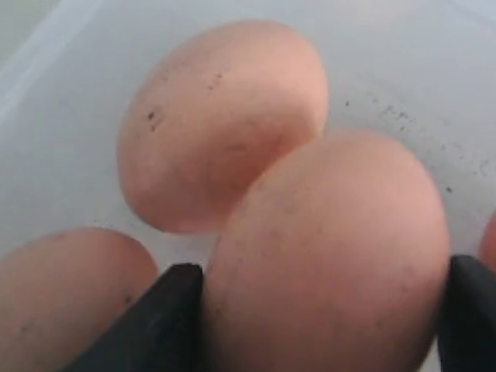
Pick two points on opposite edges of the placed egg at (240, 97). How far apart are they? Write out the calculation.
Real span ≈ 5.3 cm
Edges: (128, 201), (305, 38)
Span in pixels = sqrt((305 - 128)^2 + (201 - 38)^2) = 241 px
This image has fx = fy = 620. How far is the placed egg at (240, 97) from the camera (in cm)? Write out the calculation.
Distance from the camera = focal length * real span / span in pixels = 620 * 5.3 / 241 = 13.6 cm
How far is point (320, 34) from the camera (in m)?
0.183
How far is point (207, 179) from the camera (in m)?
0.127
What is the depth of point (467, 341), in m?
0.100
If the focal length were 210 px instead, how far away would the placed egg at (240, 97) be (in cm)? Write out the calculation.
Distance from the camera = focal length * real span / span in pixels = 210 * 5.3 / 241 = 4.6 cm
